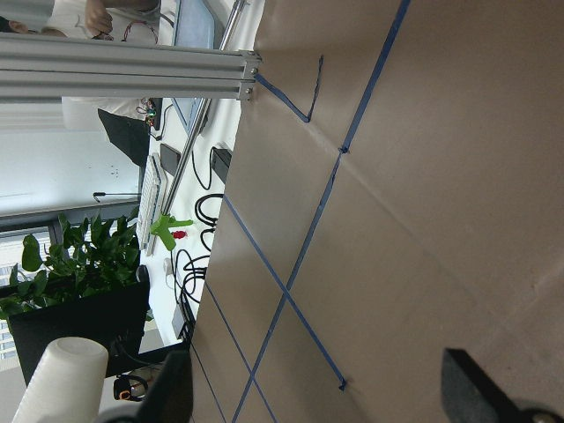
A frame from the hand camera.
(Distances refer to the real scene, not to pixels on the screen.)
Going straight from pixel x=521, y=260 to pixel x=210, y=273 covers 0.660 metres.
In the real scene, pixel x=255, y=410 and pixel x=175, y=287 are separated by 0.642 metres, point to point.
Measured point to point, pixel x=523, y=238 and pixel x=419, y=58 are 0.178 metres apart.
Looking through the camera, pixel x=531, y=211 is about 0.305 metres away.
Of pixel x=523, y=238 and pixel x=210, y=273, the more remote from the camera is pixel x=210, y=273.
